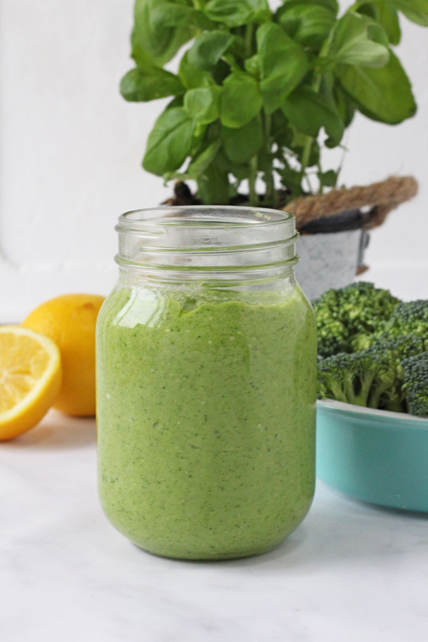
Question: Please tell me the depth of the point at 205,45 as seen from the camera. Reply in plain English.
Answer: Roughly 0.625 metres.

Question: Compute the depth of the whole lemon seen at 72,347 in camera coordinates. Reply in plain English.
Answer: Close to 0.619 metres.

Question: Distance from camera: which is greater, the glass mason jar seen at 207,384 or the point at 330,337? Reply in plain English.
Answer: That's the point at 330,337.

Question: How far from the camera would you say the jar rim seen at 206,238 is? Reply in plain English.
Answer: About 0.481 metres.

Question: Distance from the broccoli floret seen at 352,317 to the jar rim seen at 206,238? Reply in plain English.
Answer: The distance is about 0.111 metres.

